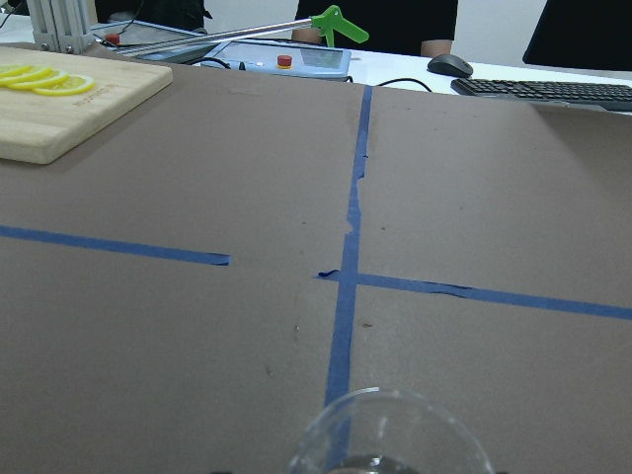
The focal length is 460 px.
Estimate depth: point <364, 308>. 0.249 m.
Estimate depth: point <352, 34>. 1.095 m.
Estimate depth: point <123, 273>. 0.256 m.
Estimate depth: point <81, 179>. 0.339 m.
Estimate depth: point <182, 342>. 0.219 m.
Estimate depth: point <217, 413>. 0.189 m.
